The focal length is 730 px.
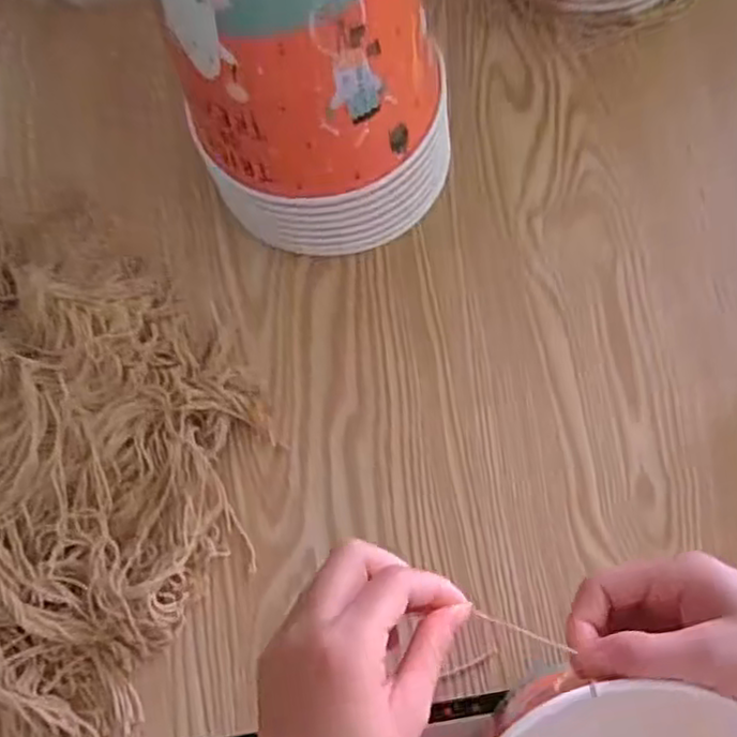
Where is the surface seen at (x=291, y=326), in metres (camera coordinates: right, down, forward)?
(-0.049, -0.021, 0.518)

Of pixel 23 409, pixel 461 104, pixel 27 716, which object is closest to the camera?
pixel 27 716

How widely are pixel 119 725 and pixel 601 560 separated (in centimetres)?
31.1

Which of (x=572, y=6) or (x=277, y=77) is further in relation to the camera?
(x=572, y=6)

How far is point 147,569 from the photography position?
451 mm

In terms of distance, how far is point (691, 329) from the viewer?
0.478 metres

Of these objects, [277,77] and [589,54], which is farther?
[589,54]

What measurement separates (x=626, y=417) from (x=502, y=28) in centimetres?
31.6

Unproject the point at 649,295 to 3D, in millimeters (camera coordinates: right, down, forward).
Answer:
(190, -44, 494)

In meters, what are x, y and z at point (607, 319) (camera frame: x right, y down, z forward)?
(0.161, -0.028, 0.491)

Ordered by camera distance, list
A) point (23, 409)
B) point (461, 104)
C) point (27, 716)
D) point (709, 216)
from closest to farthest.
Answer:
1. point (27, 716)
2. point (23, 409)
3. point (709, 216)
4. point (461, 104)

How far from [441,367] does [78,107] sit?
1.123 ft

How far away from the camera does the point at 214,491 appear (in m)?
0.466

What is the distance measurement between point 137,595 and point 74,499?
0.232ft

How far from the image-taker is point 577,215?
526 mm

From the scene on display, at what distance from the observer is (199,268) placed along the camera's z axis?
55.0cm

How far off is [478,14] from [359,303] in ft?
0.817

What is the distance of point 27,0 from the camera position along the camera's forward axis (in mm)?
662

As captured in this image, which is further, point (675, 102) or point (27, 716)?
point (675, 102)

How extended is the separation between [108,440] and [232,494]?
0.079 metres

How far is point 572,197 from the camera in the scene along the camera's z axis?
533 mm

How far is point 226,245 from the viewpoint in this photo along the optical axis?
21.83 inches

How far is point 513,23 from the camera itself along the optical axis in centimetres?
60.5
